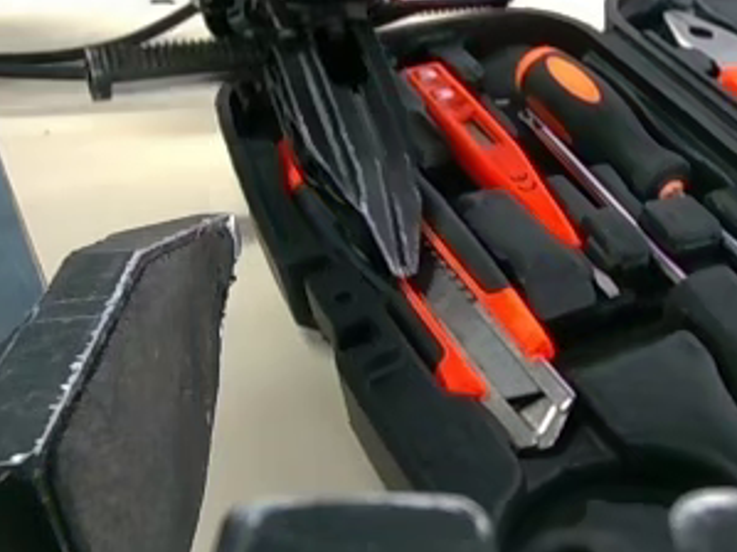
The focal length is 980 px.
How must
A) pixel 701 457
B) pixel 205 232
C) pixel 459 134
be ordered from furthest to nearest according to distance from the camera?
pixel 459 134 → pixel 701 457 → pixel 205 232

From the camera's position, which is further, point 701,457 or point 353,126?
point 353,126

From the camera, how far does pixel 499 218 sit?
0.267 metres

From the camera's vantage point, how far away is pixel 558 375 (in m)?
0.223

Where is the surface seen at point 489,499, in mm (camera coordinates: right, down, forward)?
(25, 45, 201)

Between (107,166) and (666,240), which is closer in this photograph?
(666,240)

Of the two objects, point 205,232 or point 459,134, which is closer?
point 205,232

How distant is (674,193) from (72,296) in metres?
0.234

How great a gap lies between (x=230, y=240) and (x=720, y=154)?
0.706 feet

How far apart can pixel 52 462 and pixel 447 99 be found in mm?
264

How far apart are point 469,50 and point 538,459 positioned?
18.0 cm

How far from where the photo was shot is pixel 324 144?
25.4 cm

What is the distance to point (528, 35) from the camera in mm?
349

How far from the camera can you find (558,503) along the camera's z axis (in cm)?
20.6

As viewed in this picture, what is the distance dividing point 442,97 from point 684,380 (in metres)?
0.134

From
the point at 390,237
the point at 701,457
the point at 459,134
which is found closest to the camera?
the point at 701,457

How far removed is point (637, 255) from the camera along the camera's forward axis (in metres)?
0.254

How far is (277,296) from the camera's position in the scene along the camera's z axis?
27.7cm

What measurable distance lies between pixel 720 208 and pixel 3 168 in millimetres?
227

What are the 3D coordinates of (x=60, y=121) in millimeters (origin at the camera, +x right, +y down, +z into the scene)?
(-106, -54, 347)

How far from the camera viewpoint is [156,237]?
0.088 metres

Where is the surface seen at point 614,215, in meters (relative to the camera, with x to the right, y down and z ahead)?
(0.069, -0.017, 0.266)

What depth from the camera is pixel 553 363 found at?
0.236 m
